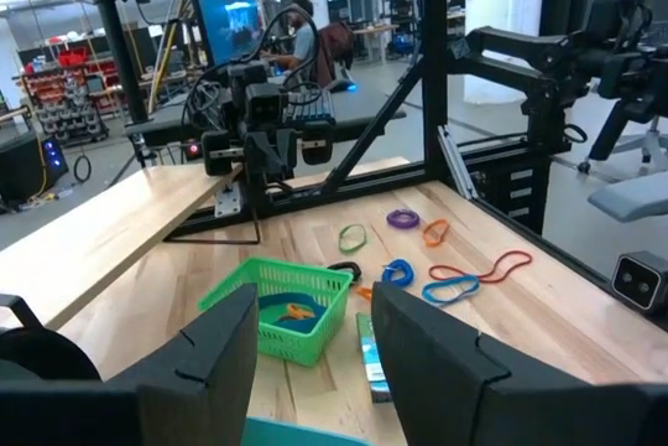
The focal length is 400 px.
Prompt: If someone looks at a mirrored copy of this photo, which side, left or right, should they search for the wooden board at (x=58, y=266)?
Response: right

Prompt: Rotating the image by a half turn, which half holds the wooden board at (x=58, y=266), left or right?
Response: right

